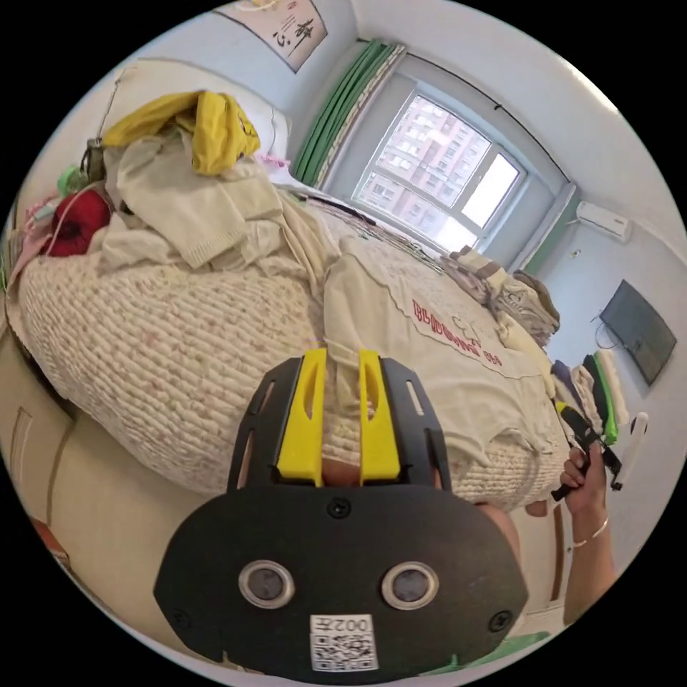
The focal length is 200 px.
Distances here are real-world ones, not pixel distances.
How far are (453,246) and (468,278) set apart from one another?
2139 millimetres

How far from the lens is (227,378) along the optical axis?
15.9 cm

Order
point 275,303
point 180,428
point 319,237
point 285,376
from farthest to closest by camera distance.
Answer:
point 319,237 → point 275,303 → point 180,428 → point 285,376

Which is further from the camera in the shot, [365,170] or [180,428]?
[365,170]

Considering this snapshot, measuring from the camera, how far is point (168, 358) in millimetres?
141

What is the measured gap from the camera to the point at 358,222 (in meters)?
1.02

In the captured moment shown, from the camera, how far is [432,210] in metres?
2.27

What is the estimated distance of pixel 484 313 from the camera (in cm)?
90.4

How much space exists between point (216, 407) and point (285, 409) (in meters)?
0.11

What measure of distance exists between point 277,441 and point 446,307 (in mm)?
685

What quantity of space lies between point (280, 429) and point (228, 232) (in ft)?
0.94

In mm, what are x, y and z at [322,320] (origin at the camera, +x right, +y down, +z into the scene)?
(-36, -42, 280)

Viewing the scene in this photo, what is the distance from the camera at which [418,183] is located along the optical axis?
204.4 cm

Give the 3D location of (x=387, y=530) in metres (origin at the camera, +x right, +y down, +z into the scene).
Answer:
(0.010, 0.047, 0.040)

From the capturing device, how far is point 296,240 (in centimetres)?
28.1

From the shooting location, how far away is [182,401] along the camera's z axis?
0.14 meters

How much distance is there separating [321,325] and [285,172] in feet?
6.23

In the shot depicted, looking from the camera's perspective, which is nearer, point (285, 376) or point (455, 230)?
point (285, 376)

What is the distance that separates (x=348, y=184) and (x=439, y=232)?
142.8 centimetres

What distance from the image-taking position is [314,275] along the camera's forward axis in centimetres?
29.3

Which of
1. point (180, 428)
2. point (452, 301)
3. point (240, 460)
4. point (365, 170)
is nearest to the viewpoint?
point (240, 460)

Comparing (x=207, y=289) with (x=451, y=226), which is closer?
(x=207, y=289)

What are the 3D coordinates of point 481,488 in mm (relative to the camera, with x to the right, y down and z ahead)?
(200, 206, 219)
